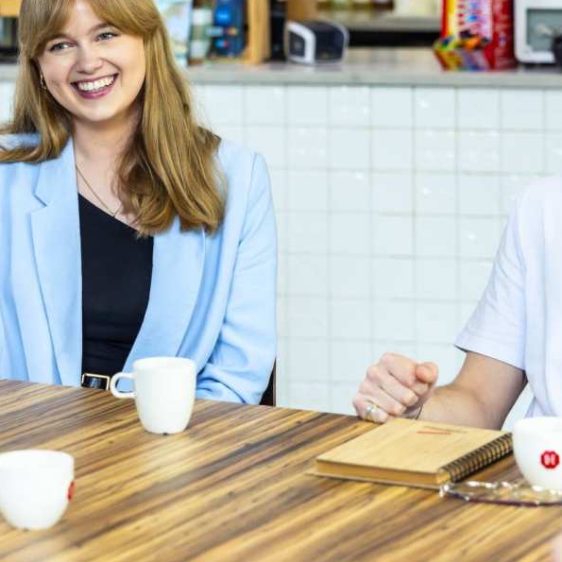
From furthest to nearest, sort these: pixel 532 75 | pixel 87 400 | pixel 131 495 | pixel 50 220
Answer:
pixel 532 75 → pixel 50 220 → pixel 87 400 → pixel 131 495

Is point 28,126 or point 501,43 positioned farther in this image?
point 501,43

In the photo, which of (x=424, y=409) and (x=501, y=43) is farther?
(x=501, y=43)

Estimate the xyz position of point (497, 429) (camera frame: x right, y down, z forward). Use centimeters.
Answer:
(30, 21, 226)

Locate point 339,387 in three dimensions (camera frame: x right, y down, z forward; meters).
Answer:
(0.15, 0.27, 4.10)

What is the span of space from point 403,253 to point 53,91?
162 centimetres

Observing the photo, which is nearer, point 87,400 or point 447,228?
point 87,400

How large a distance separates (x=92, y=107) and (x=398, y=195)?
158cm

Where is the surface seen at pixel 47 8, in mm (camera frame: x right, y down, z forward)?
(-358, -419, 2469)

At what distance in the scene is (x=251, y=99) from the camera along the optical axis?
4.00 m

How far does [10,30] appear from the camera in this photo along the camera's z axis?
14.8 ft

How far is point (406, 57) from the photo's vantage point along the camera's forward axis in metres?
4.59

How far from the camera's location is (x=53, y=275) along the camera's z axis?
2.47 m

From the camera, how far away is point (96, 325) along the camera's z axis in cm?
248

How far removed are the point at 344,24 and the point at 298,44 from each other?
2468 millimetres

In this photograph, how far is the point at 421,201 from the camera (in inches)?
155

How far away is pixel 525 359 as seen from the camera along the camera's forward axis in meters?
2.35

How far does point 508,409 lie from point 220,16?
2.08 metres

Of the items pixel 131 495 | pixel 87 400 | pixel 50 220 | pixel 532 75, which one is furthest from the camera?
pixel 532 75

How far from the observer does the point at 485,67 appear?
406 centimetres

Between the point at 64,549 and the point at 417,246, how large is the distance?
2.58 m

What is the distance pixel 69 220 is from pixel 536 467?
3.48ft

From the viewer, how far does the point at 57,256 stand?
8.11 feet
